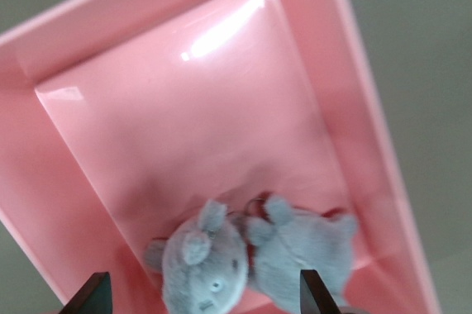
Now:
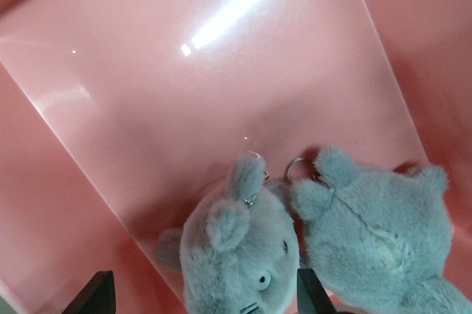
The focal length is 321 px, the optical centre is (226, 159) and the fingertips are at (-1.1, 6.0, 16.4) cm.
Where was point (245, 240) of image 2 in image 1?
[207, 258]
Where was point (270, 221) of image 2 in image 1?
[226, 246]
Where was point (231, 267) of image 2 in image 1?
[196, 275]
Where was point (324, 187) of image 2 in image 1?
[269, 223]
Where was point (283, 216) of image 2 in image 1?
[237, 242]
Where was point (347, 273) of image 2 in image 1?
[277, 285]
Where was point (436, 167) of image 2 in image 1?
[354, 216]
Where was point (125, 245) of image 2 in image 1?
[121, 249]
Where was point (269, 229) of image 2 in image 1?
[224, 252]
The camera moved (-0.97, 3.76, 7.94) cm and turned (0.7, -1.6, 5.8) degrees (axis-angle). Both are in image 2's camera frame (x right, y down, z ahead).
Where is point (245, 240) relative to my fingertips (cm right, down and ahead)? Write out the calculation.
Same point in image 1: (207, 258)
Lens distortion: small
With the camera's turn undone = (207, 258) rotated by (-0.7, 1.6, -5.8) degrees = (226, 263)
Parallax in y = 263 - 240 = 23 px
Pixels from centre = 263 - 159 = 104 px
Depth = (focal length · move down - pixels from centre · move ahead) / parallax = (321 · 3.76 - 104 · 7.94) / 23 = (1206.96 - 825.76) / 23 = 381.2 / 23 = 16.6 cm
Right of the camera = (x - centre x) · depth / focal length = (245 - 226) · 16.6 / 321 = 1.0 cm
Down from the camera = (y - centre y) · depth / focal length = (240 - 159) · 16.6 / 321 = 4.2 cm
From the fingertips = (right, down, depth) - fingertips = (1.0, 4.2, 16.6) - (-1.1, 6.0, 16.4) = (2.1, -1.8, 0.2) cm
Between the fingers? maybe
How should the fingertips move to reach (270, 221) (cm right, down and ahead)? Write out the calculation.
Same point in image 1: (226, 246)
Lens distortion: small
With the camera's turn undone = (226, 246) rotated by (-0.7, 1.6, -5.8) degrees = (244, 249)
Parallax in y = 249 - 221 = 28 px
Pixels from centre = 249 - 159 = 90 px
Depth = (focal length · move down - pixels from centre · move ahead) / parallax = (321 · 3.76 - 90 · 7.94) / 28 = (1206.96 - 714.6) / 28 = 492.36 / 28 = 17.6 cm
Right of the camera = (x - centre x) · depth / focal length = (270 - 226) · 17.6 / 321 = 2.4 cm
Down from the camera = (y - centre y) · depth / focal length = (221 - 159) · 17.6 / 321 = 3.4 cm
From the fingertips = (right, down, depth) - fingertips = (2.4, 3.4, 17.6) - (-1.1, 6.0, 16.4) = (3.5, -2.6, 1.2) cm
Between the fingers? no
